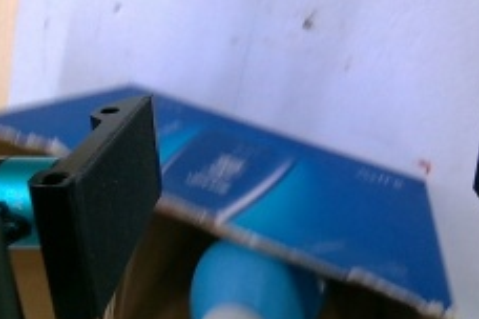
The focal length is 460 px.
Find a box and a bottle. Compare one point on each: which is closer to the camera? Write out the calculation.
Box: pixel (265, 192), depth ≈ 24.0 cm
Bottle: pixel (255, 296), depth ≈ 19.2 cm
Comparison: 19.2 < 24.0
Closer: bottle
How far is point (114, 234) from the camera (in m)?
0.081
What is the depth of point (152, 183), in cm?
10.1
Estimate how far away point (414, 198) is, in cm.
29.4
